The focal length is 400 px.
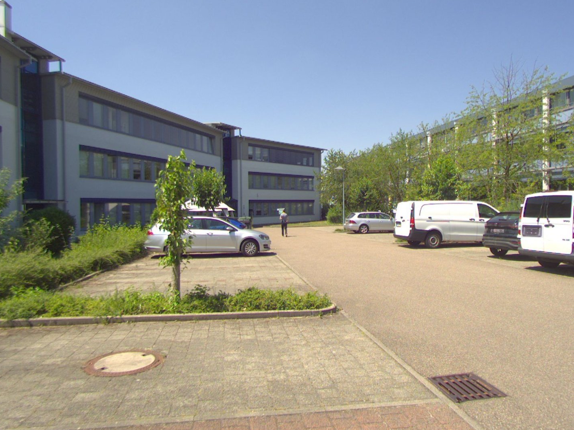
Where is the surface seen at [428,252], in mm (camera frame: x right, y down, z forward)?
(4982, 1269, 13905)

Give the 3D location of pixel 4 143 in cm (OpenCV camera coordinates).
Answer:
(-1355, -329, 1961)

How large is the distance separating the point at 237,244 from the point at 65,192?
15.0m

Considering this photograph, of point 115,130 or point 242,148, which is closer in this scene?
point 115,130

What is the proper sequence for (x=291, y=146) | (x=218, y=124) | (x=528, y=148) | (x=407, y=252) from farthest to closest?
(x=291, y=146)
(x=218, y=124)
(x=528, y=148)
(x=407, y=252)

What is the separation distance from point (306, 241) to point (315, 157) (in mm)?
35988

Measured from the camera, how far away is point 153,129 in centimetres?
3222

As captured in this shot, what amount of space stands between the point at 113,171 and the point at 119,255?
19.2 m

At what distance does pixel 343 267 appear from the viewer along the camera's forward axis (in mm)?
10904

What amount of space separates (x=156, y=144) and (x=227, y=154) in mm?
13555

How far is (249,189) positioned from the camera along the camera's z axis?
46.5 metres

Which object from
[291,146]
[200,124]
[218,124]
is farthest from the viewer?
[291,146]

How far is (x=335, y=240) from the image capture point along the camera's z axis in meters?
20.8

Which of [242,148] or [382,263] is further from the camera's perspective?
[242,148]

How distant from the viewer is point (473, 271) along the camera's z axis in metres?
9.45

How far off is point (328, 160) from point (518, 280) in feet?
122

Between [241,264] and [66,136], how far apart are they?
17.8 m

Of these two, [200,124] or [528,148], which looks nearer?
[528,148]

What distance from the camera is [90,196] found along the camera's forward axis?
25991mm

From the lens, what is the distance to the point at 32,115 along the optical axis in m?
23.4

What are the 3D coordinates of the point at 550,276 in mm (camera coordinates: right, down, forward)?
(5789, 1293, 8622)

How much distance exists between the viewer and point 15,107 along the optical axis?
20.5 metres

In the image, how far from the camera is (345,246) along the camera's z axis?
670 inches
